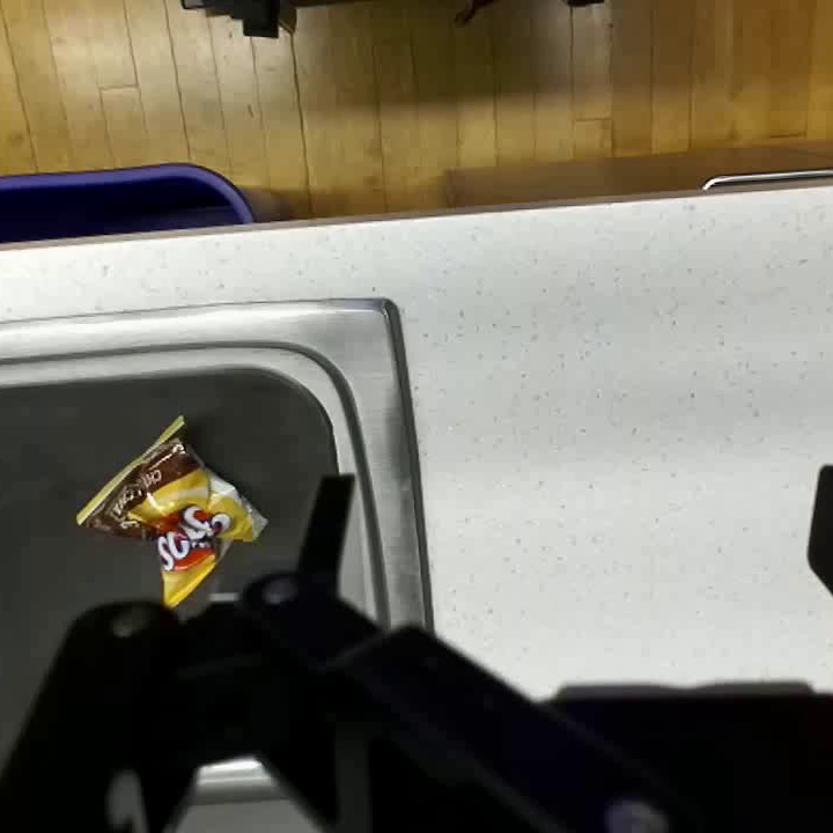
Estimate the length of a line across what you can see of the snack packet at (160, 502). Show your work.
Real size ≈ 10.2 cm
Edges: (126, 466), (216, 563)
Apparent size = √((216 - 126)² + (563 - 466)²) = 132 px
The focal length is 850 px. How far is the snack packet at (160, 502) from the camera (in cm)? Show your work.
Depth = focal length · real size / apparent size = 850 · 10.2 / 132 = 65.7 cm
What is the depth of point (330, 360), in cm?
49.6
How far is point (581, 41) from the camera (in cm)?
124.1
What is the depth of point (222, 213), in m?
0.83
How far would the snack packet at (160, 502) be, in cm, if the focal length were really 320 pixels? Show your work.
Depth = focal length · real size / apparent size = 320 · 10.2 / 132 = 24.7 cm
